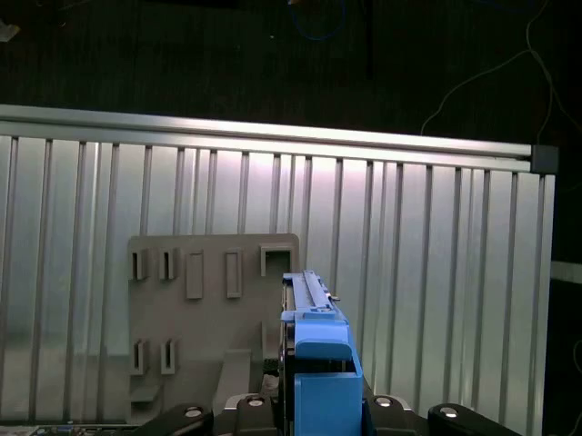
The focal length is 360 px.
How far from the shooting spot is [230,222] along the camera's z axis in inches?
17.51

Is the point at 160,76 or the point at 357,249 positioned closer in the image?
the point at 357,249

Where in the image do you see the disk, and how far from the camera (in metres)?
(314, 355), 0.109 metres

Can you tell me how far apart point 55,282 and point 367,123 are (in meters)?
1.07

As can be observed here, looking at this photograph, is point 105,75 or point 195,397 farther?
point 105,75

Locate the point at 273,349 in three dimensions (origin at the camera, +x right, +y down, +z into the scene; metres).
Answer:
(-0.021, 0.148, 0.419)

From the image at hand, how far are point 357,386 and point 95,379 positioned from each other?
44.0 centimetres

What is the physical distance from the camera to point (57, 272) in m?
0.43

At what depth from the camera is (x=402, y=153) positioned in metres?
0.46

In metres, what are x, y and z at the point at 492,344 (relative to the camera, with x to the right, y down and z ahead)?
(0.266, 0.162, 0.472)

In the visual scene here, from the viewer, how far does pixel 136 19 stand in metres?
1.20

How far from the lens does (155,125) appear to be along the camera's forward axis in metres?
0.44

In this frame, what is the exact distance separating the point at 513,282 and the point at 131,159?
0.52 meters

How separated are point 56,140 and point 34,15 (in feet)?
3.66

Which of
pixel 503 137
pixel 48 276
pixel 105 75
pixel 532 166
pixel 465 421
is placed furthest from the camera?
pixel 503 137

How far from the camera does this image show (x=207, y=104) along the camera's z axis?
1.21 meters

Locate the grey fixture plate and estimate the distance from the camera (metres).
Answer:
(201,310), 0.435 metres

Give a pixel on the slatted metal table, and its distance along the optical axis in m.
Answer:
(436, 273), 0.466 m

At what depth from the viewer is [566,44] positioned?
51.62 inches

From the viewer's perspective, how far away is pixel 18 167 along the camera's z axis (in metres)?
0.42
